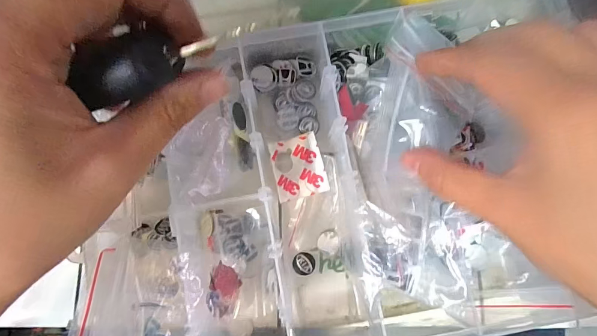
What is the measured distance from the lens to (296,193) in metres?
0.197

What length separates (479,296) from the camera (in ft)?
0.654

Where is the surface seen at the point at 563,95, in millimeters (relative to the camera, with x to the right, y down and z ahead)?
(89, -24, 113)

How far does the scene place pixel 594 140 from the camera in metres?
0.108

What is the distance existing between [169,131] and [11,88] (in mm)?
45

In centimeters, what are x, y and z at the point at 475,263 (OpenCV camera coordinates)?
(10.6, 5.7, 20.2)

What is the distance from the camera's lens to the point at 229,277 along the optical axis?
176mm

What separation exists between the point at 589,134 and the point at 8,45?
0.162 meters

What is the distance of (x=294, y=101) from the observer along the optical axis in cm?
20.6

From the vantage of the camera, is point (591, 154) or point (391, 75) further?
point (391, 75)

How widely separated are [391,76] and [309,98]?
0.051 meters

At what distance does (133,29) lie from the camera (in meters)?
0.096

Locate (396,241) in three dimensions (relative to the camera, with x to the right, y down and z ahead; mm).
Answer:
(45, 34, 155)

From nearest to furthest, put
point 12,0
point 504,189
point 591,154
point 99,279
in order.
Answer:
point 12,0
point 591,154
point 504,189
point 99,279

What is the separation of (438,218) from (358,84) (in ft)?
0.296

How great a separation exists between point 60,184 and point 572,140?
15.7 centimetres

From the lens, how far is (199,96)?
0.121 meters

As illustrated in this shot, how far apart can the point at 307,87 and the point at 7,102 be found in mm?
152

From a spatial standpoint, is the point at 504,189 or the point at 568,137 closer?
the point at 568,137

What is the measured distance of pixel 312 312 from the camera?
19.7 cm

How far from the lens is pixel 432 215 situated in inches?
6.77

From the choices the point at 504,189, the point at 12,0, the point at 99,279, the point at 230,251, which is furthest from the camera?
the point at 230,251

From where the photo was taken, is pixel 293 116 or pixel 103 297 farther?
pixel 293 116
